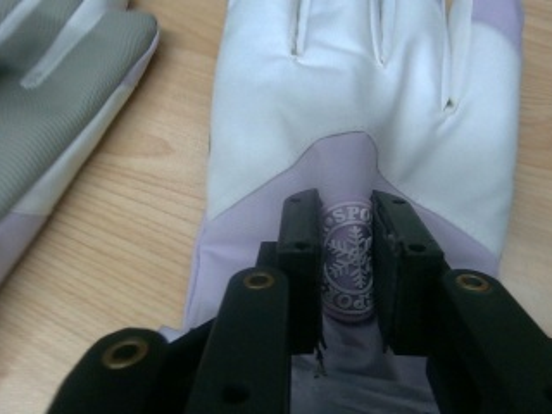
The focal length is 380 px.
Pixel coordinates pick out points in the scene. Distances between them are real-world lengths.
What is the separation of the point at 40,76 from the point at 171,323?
0.11 m

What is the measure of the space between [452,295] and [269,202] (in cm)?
5.5

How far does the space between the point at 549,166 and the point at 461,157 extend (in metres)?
0.06

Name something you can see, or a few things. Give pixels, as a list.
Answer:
- white glove (363, 104)

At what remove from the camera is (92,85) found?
0.15 meters

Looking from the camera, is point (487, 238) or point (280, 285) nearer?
point (280, 285)

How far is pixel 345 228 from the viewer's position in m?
0.09

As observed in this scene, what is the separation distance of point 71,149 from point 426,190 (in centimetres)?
12.7

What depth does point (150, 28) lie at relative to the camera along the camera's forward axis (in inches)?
6.55

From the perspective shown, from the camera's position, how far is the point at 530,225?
130 mm

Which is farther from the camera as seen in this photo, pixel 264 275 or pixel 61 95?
pixel 61 95

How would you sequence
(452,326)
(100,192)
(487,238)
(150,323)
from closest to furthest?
(452,326) < (487,238) < (150,323) < (100,192)

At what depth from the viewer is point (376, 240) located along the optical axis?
0.09 m

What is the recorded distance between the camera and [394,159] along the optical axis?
107mm

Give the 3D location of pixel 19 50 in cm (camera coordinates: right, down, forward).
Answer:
(-10.3, -6.3, 15.9)

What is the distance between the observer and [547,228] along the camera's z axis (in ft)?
0.42

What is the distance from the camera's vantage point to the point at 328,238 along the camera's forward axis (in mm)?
93

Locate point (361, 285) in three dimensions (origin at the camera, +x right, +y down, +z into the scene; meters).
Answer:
(0.021, 0.019, 0.090)
